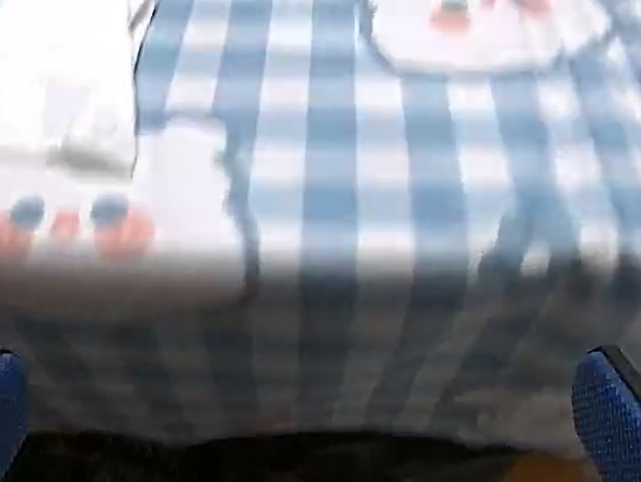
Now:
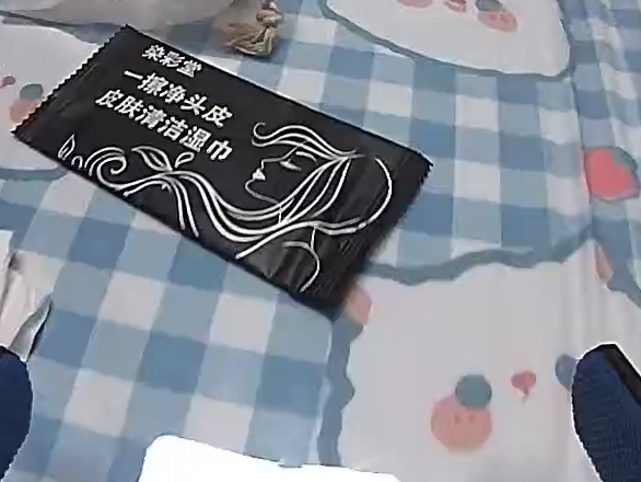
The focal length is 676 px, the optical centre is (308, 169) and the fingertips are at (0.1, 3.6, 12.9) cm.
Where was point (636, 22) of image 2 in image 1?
out of view
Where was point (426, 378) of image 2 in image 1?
[421, 3]
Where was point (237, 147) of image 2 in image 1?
out of view
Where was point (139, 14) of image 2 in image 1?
out of view
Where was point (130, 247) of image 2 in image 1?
out of view
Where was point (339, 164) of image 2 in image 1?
out of view
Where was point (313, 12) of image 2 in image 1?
out of view
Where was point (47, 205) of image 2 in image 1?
out of view
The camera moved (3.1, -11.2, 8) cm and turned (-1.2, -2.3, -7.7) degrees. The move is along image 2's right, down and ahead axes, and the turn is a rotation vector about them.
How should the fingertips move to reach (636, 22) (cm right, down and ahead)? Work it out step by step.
Match in image 1: out of view, so can't triangulate
Estimated depth: about 26.2 cm
Right of the camera: about 14.1 cm
Down from the camera: about -6.3 cm
Offset = (right, down, depth) - fingertips = (14.1, -6.3, 26.2) - (0.1, 3.6, 12.9) = (14.0, -9.9, 13.3) cm
If I closed now, would that point be between the fingertips? no
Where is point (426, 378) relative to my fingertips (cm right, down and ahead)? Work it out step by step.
Match in image 1: (421, 3)
Lens distortion: small
Corrected for the turn = (421, 3) rotated by (1.2, 2.3, 7.7) degrees = (472, 5)
Parallax in y = 5 - 378 = -373 px
Pixels from centre = 5 - 169 = -164 px
Depth = (focal length * move down - pixels from centre * move ahead) / parallax = (676 * (-11.2) - (-164) * 8) / (-373) = (-7571.2 - (-1312)) / (-373) = -6259.2 / (-373) = 16.8 cm
Right of the camera: about 3.1 cm
Down from the camera: about 5.4 cm
Offset = (right, down, depth) - fingertips = (3.1, 5.4, 16.8) - (0.1, 3.6, 12.9) = (3.0, 1.8, 3.9) cm
If I closed now, would that point be between the fingertips? no
